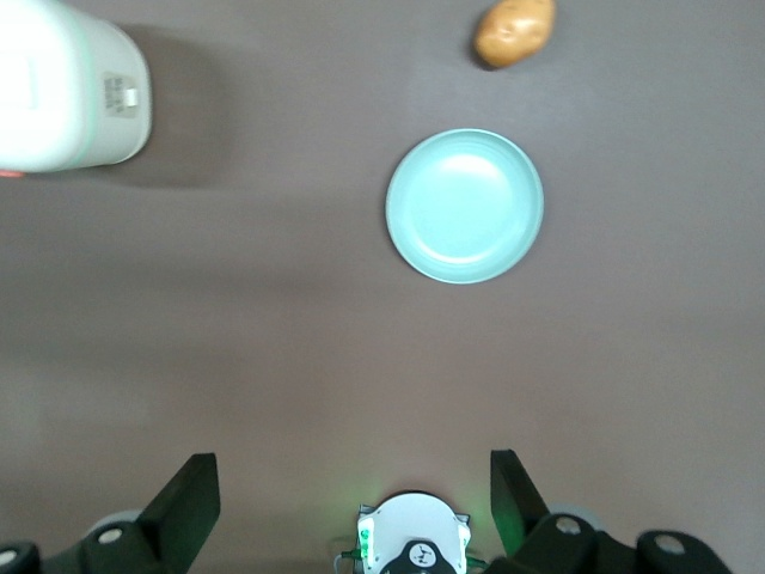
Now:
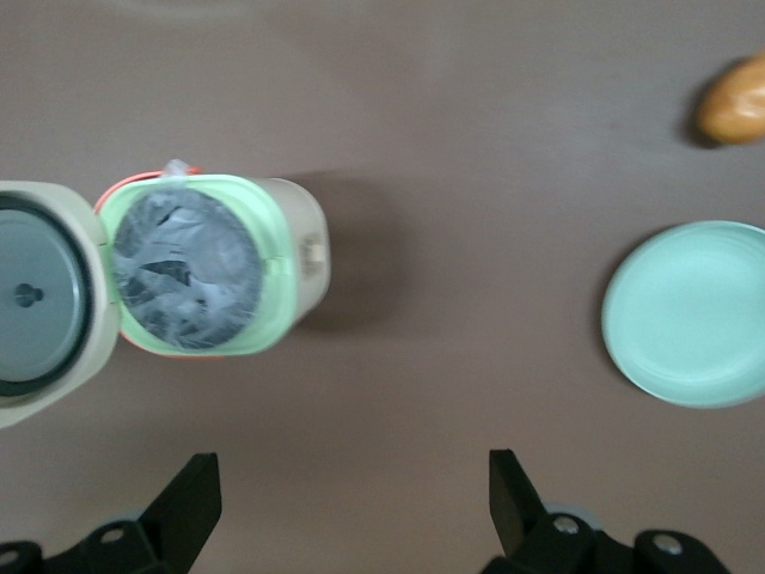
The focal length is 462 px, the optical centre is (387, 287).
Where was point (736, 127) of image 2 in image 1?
[497, 49]
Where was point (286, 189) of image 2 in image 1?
[99, 24]
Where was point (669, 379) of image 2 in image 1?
[437, 261]
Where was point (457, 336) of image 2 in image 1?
[268, 206]
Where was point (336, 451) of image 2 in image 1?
[151, 304]
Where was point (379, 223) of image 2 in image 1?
[204, 88]
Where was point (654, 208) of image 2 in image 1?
[439, 113]
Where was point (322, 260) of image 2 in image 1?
[137, 106]
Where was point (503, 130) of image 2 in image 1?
[322, 20]
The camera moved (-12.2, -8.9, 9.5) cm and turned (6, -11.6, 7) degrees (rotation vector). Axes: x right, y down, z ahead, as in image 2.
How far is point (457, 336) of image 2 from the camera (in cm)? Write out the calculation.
Match in image 1: (268, 206)
Lens distortion: small
Corrected for the turn = (268, 206) rotated by (-6, 11.6, -7) degrees = (359, 266)
Shift in x = 359 - 457 = -98 px
Pixels from centre = 359 - 387 = -28 px
Depth = (focal length · move right - pixels from centre · move ahead) / shift = (462 · (-12.2) - (-28) · 9.5) / (-98) = (-5636.4 - (-266)) / (-98) = -5370.4 / (-98) = 54.8 cm
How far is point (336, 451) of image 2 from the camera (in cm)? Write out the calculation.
Match in image 1: (151, 304)
Lens distortion: small
Corrected for the turn = (151, 304) rotated by (-6, 11.6, -7) degrees = (263, 371)
Shift in y = 371 - 451 = -80 px
Pixels from centre = 371 - 287 = 84 px
Depth = (focal length · move down - pixels from centre · move ahead) / shift = (462 · (-8.9) - 84 · 9.5) / (-80) = (-4111.8 - 798) / (-80) = -4909.8 / (-80) = 61.4 cm
